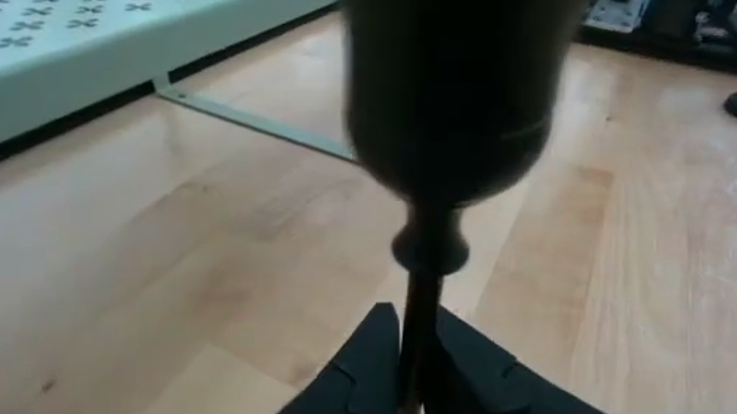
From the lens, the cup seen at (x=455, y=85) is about 64 mm away.
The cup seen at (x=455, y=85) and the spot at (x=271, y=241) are 204 mm apart.
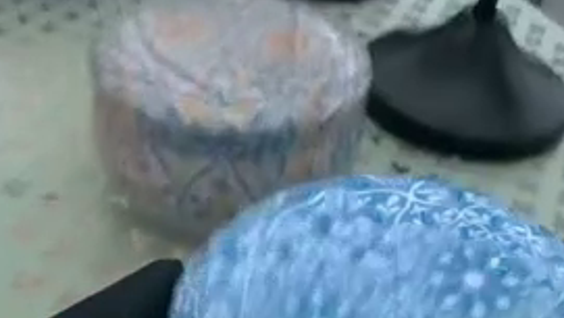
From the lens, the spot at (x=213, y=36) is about 150 mm away.
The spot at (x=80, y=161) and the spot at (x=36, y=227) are 25 mm apart.
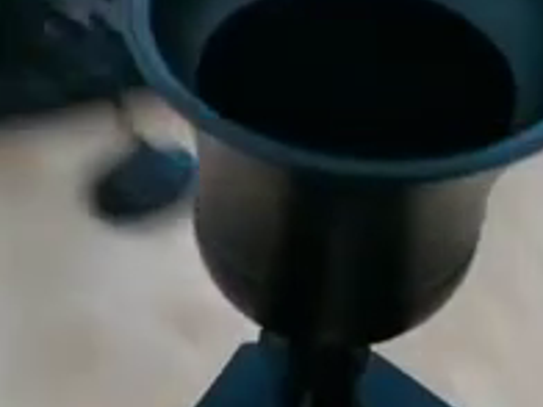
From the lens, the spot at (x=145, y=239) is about 474 mm away.
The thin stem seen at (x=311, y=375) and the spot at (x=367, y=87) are 31 mm apart.
